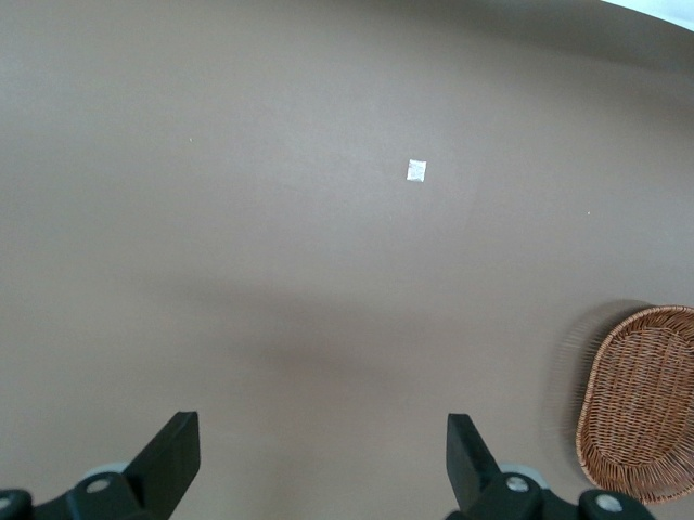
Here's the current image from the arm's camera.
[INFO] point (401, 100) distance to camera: 0.570 m.
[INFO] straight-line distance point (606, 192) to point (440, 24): 0.332 m.
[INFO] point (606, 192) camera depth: 0.601 m.
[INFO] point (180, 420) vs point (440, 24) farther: Point (440, 24).
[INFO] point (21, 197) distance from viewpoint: 0.572 m.
